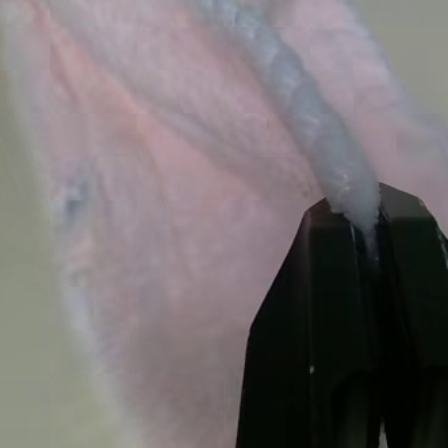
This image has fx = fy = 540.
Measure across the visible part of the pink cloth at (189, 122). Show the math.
Physical size ≈ 11.3 cm
Edge pixels: (43, 188), (371, 41)
Size in the image = √((371 - 43)² + (188 - 41)²) = 359 px
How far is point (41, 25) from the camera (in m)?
0.15
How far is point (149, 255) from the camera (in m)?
0.13
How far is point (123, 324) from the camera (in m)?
0.13
